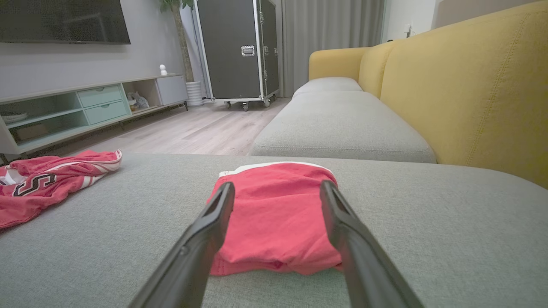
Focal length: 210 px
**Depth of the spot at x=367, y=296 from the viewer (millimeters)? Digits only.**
56

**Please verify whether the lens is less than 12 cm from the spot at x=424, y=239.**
No

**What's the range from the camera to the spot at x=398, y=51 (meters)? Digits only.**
1.108

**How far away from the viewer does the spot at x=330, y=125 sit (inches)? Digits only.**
27.6

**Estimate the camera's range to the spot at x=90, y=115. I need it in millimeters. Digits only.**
1776

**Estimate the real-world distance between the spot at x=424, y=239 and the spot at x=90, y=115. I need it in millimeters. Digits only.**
2403

